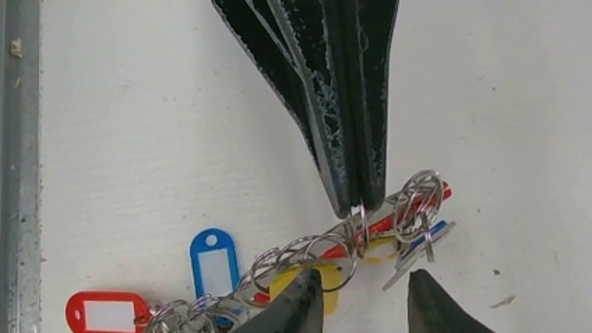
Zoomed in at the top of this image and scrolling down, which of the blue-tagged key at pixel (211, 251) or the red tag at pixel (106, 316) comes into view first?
the blue-tagged key

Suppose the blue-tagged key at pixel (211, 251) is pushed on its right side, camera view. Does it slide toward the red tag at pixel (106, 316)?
yes

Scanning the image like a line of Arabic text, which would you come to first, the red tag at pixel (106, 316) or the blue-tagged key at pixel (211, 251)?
the blue-tagged key

